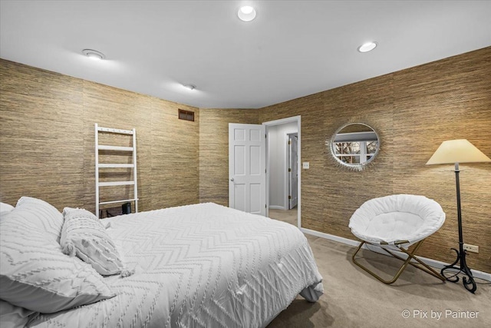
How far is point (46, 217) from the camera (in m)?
1.271
